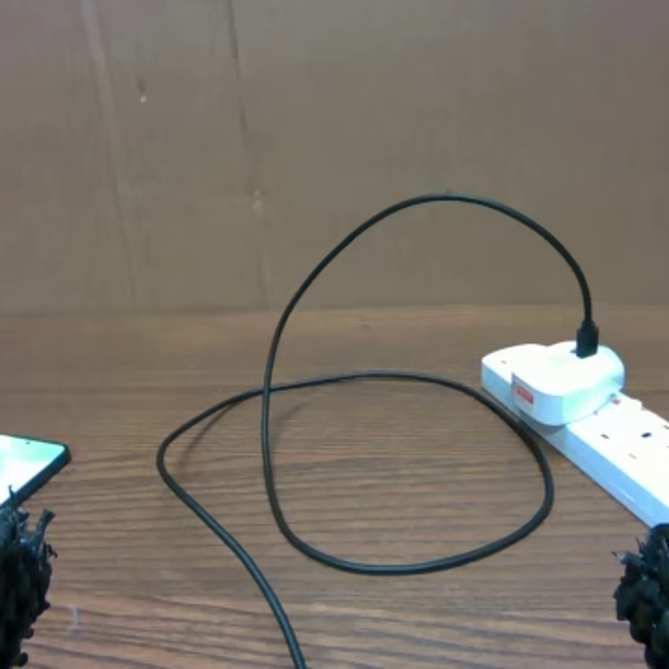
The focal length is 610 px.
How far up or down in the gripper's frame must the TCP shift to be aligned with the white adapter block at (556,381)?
Down: 11.5 centimetres.
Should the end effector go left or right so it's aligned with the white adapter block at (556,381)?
Right.
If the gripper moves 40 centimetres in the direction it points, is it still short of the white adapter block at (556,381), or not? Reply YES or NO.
NO.
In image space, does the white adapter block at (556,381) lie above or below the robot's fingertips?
Above.
